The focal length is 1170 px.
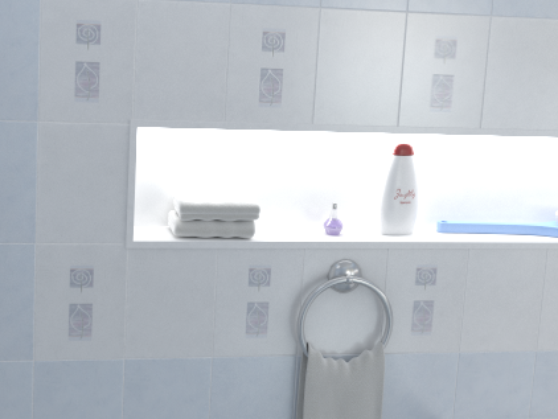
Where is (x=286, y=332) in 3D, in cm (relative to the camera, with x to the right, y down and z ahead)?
(2, 36, 340)

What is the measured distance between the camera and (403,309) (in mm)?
3478

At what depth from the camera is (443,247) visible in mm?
3465

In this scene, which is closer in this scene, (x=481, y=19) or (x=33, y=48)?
(x=33, y=48)

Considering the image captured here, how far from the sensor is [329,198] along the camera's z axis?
3556 mm

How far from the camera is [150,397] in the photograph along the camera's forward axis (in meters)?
3.33

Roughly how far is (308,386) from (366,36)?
1.01m

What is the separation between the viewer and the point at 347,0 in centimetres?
325

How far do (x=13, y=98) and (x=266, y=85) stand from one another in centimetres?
69

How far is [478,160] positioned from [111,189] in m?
1.17

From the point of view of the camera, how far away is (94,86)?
10.2 feet

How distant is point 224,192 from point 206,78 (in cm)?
41

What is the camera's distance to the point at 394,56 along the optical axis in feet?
10.9

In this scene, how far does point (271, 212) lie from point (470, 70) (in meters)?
0.71

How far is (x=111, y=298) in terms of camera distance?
324 cm

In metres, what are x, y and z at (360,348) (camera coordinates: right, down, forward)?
(0.24, 0.41, 3.47)

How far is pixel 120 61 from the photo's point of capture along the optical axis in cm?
312

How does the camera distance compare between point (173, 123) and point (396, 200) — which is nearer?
point (173, 123)

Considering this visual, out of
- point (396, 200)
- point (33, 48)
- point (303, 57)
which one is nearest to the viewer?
point (33, 48)

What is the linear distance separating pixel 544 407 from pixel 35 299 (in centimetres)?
161

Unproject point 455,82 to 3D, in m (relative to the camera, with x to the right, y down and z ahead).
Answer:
(0.50, -0.36, 3.38)

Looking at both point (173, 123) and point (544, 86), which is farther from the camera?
point (544, 86)

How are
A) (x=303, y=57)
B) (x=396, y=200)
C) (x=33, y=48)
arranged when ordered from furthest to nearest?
(x=396, y=200), (x=303, y=57), (x=33, y=48)
